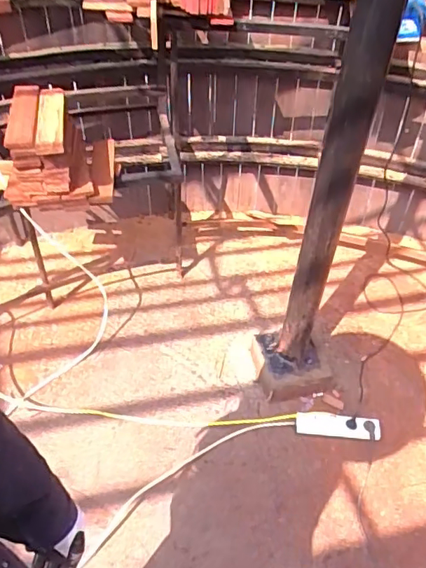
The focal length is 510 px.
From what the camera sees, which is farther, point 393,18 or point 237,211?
point 237,211

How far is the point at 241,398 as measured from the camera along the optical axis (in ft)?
5.067

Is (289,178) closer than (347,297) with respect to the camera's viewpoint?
No

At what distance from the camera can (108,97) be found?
5.805ft

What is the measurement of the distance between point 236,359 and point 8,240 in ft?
3.246

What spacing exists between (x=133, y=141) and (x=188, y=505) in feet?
4.298

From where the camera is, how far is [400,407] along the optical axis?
1.509 meters

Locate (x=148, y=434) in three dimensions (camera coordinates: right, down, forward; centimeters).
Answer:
(-18.4, 43.1, 145.7)

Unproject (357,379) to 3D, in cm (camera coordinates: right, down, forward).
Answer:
(45.2, 29.8, 157.4)

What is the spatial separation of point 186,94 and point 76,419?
3.930 ft

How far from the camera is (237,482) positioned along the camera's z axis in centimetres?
135.3

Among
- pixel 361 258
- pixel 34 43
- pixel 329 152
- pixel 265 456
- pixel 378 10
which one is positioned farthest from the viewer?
pixel 361 258

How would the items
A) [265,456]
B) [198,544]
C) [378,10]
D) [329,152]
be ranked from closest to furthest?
[378,10] < [329,152] < [198,544] < [265,456]

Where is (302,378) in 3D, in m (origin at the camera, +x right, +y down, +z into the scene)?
(0.265, 0.281, 1.500)

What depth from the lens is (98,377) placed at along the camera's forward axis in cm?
156.9

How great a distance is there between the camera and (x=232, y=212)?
6.901ft

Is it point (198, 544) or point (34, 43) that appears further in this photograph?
point (34, 43)

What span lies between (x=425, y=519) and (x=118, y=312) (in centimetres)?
112.3

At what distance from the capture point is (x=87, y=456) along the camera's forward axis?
4.627 ft

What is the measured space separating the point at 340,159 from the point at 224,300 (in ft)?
2.798

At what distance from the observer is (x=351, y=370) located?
1601 mm

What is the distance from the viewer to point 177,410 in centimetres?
151.2

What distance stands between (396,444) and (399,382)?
209 mm
